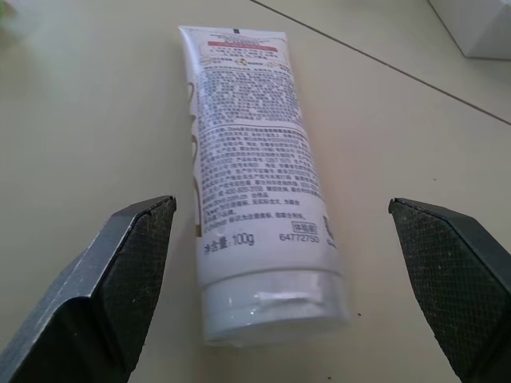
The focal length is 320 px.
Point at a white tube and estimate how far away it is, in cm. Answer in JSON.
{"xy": [254, 180], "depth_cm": 10.0}
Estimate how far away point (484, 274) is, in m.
0.06
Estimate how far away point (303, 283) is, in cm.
8.4
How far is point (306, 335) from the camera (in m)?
0.09
